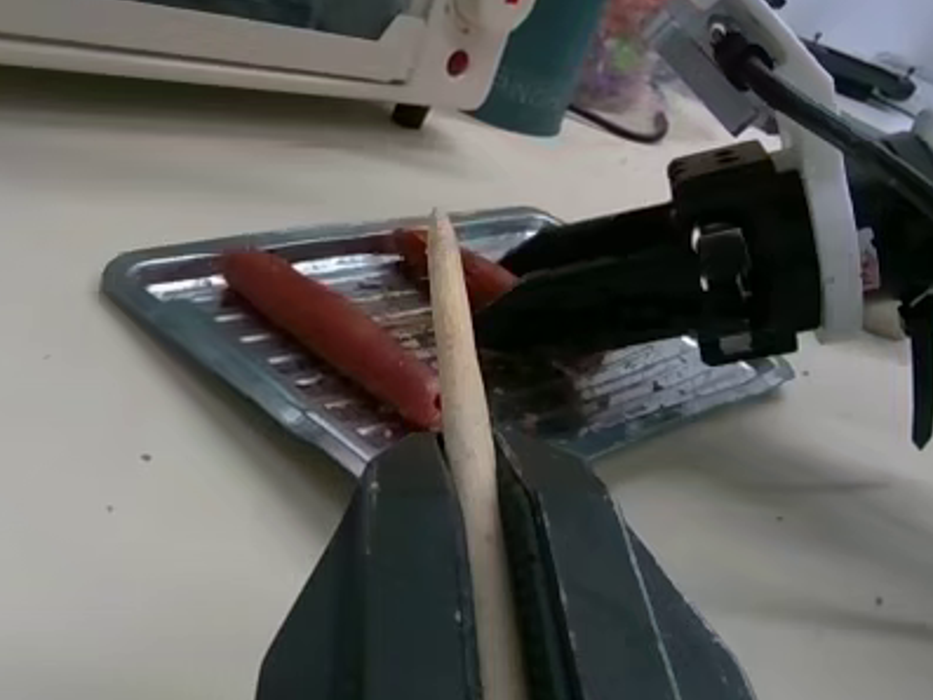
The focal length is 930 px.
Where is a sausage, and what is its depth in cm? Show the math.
Position in the image: (292, 299)
Opposite edges: (320, 355), (356, 306)
Span in pixels = sqrt((356 - 320)^2 + (355 - 306)^2) = 61 px
Physical span: about 1.7 cm
Depth = focal length * physical span / span in pixels = 930 * 1.7 / 61 = 25.9 cm
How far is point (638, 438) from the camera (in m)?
0.280
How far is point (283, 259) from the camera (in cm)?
30.4
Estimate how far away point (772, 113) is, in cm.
25.5
